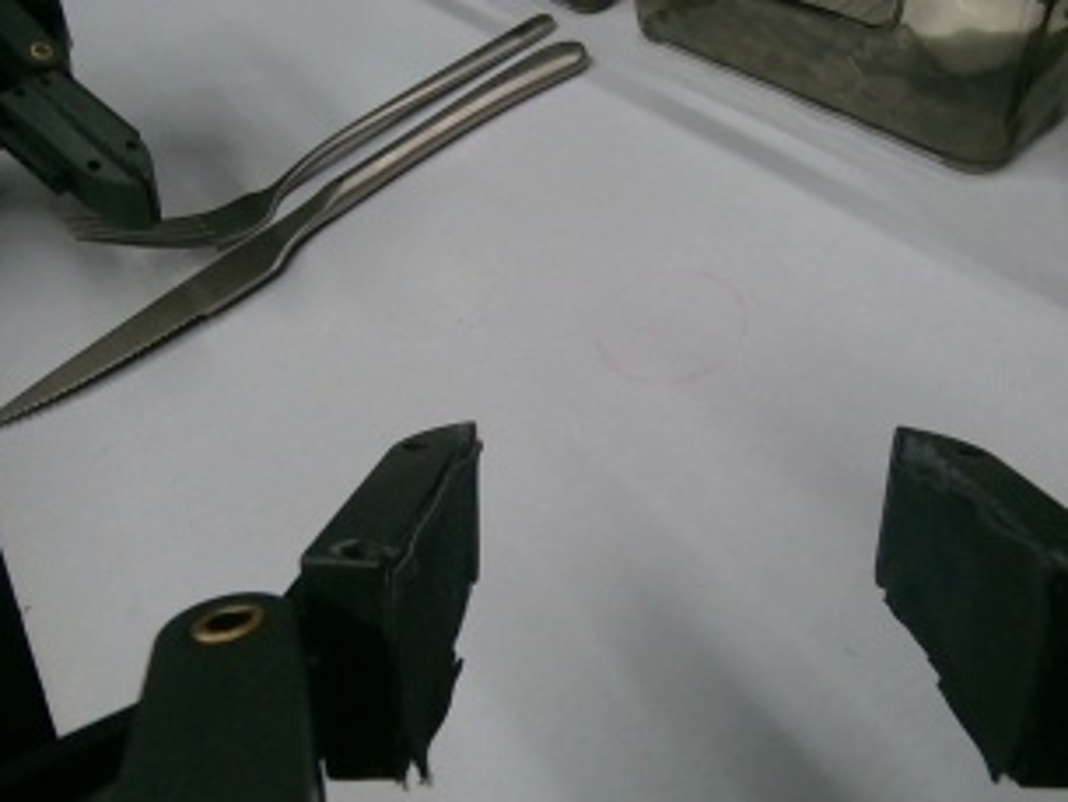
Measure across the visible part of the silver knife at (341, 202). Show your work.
Real size ≈ 21.9 cm
Endpoints: (33, 411), (576, 45)
Apparent size = sqrt((576 - 33)^2 + (411 - 45)^2) = 655 px
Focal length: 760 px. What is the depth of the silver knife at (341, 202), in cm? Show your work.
Distance from the camera = focal length * real size / apparent size = 760 * 21.9 / 655 = 25.4 cm
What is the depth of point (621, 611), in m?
0.157
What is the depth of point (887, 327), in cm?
18.5
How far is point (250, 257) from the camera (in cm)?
24.7
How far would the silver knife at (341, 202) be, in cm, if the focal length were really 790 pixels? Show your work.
Distance from the camera = focal length * real size / apparent size = 790 * 21.9 / 655 = 26.4 cm
